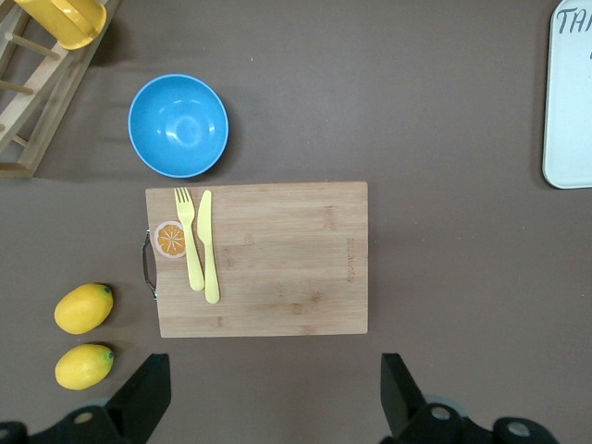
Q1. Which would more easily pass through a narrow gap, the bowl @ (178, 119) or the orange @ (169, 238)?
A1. The orange

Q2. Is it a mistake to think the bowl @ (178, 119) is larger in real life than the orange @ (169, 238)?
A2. No

